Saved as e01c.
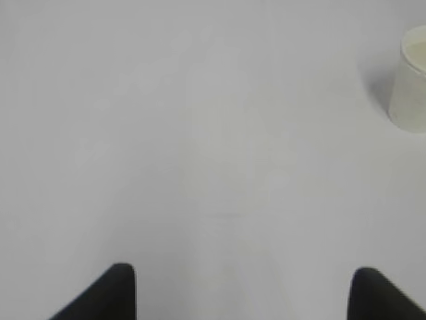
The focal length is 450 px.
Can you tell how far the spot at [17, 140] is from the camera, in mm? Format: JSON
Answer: {"answer_mm": 488}
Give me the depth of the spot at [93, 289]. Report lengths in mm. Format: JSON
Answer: {"answer_mm": 101}
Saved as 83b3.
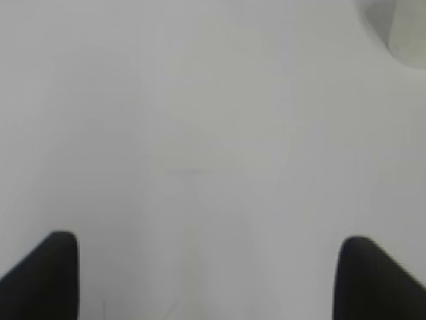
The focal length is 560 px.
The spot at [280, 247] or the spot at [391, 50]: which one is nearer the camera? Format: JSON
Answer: {"answer": "spot at [280, 247]"}
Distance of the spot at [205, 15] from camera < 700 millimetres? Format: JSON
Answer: {"answer": true}
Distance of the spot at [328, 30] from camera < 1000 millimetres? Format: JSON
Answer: {"answer": true}
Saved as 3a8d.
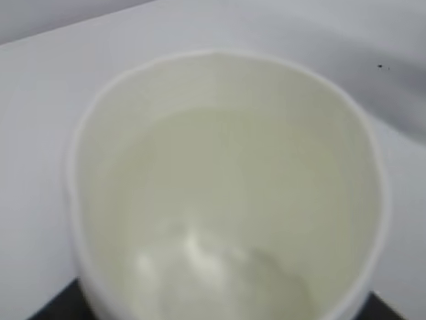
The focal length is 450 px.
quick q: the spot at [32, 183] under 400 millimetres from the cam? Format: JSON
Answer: {"answer": true}
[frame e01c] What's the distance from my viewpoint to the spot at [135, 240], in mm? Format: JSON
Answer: {"answer_mm": 401}
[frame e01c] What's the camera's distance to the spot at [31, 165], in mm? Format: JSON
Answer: {"answer_mm": 464}
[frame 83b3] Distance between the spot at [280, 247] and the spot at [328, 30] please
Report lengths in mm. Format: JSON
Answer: {"answer_mm": 215}
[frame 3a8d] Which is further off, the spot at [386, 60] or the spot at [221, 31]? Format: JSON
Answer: {"answer": "spot at [221, 31]"}
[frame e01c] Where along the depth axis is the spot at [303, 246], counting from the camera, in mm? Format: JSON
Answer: {"answer_mm": 385}
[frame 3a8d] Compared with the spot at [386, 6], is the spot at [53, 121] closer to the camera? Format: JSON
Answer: {"answer": true}
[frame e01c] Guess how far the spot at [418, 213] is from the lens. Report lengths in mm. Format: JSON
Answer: {"answer_mm": 396}
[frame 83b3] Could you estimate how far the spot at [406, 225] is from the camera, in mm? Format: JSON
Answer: {"answer_mm": 386}
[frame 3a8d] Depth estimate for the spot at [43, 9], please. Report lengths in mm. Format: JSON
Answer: {"answer_mm": 403}
